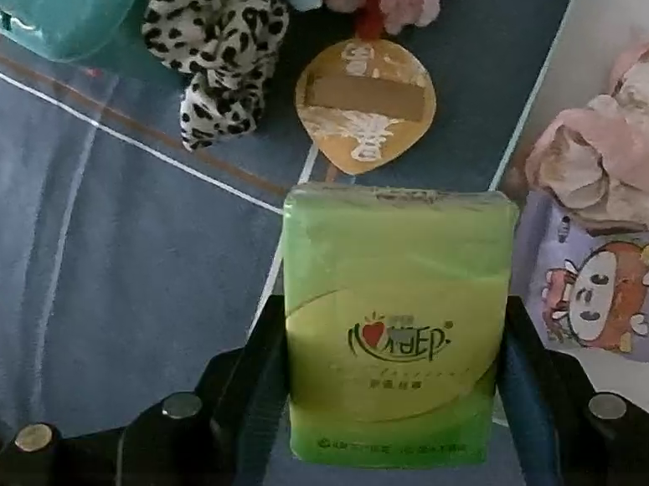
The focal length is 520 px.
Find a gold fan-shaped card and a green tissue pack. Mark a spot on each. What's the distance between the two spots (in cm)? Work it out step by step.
Gold fan-shaped card: at (365, 106), depth ~ 18.7 cm
Green tissue pack: at (396, 320), depth ~ 9.7 cm
Offset across the image ~ 5.4 cm
Depth offset = 18.7 - 9.7 = 9.0 cm
Total distance = sqrt(offset across the image**2 + depth offset**2) = sqrt(5.4**2 + 9.0**2) = 10.5 cm
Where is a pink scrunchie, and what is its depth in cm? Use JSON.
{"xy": [630, 128], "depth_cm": 16.8}
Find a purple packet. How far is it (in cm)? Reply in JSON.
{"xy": [620, 287], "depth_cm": 16.6}
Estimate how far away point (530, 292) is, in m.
0.177
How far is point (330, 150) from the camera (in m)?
0.189
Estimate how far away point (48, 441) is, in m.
0.062
